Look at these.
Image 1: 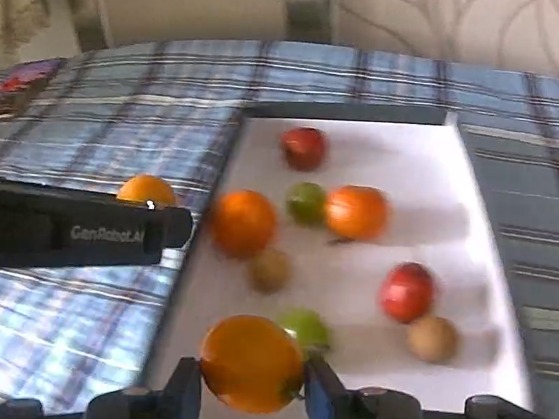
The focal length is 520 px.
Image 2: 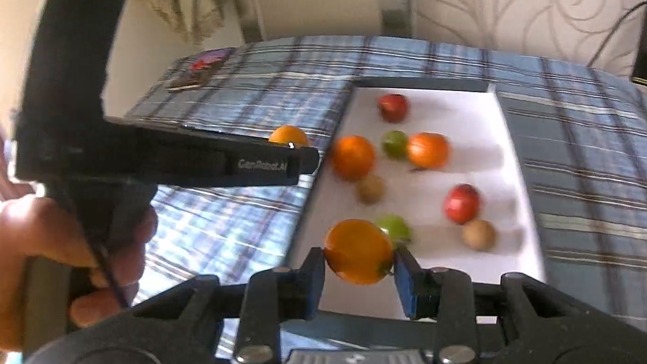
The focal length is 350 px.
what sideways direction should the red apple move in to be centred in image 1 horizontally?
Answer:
left
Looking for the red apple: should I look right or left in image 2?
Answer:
right
